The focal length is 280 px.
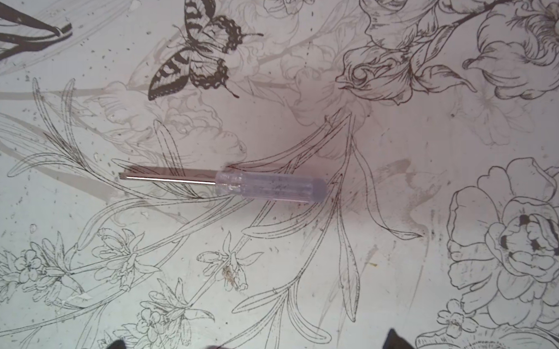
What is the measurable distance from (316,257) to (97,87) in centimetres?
19.9

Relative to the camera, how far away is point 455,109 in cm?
20.7

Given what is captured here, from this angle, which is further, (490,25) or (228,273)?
(490,25)

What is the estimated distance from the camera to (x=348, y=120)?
0.673 feet

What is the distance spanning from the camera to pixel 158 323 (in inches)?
7.38

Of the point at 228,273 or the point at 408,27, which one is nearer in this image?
the point at 228,273

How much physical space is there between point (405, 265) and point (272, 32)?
18.0cm

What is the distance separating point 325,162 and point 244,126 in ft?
0.206

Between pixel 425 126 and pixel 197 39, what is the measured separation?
17.3 cm

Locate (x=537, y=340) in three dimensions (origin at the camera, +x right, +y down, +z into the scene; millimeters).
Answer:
(170, 104, 193)

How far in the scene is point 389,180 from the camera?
0.202m

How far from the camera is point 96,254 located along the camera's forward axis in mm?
191

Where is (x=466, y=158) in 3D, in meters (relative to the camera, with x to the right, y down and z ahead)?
(0.126, -0.009, 0.204)

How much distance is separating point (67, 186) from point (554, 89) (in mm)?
348

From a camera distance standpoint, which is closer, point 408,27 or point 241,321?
point 241,321

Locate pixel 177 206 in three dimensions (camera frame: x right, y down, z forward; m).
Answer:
(-0.075, 0.022, 0.196)

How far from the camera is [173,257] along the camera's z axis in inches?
7.57

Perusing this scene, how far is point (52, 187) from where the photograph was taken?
19.5cm

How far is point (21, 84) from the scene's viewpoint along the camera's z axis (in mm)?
202

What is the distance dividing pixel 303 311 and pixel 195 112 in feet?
0.505

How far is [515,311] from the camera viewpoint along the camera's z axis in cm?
19.5
